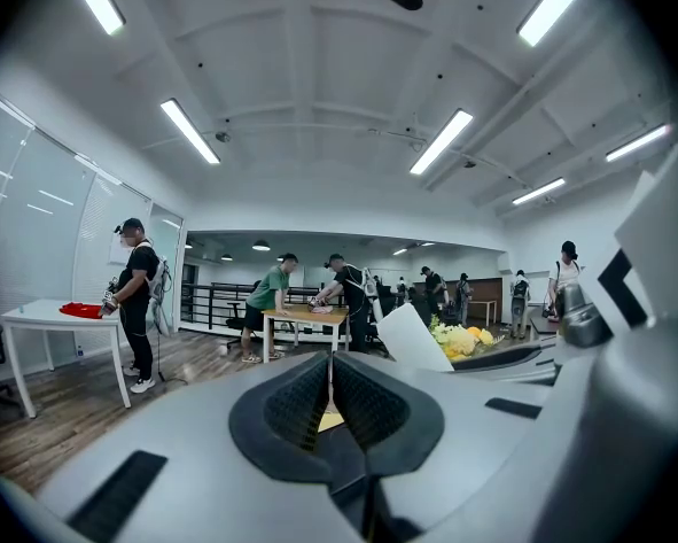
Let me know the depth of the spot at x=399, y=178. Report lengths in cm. It's 353.6 centimeters away.
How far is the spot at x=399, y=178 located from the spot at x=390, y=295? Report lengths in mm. ~2605 millimeters
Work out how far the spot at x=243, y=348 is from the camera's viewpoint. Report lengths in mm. About 2123 millimeters.
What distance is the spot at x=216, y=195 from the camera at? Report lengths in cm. Depth: 295.3 centimeters.
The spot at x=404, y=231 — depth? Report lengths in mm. 3525 millimeters from the camera.
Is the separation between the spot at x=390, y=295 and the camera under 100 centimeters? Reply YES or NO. NO
